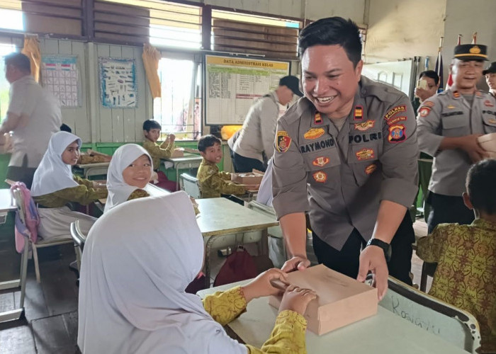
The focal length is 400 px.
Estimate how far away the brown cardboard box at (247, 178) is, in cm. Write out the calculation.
Opposite edges: (230, 178), (262, 178)
True span ≈ 28.5 cm
Span in the image = 262 - 230 = 32 px
Distance from the camera = focal length × true span / span in the image = 400 × 28.5 / 32 = 356.2 cm
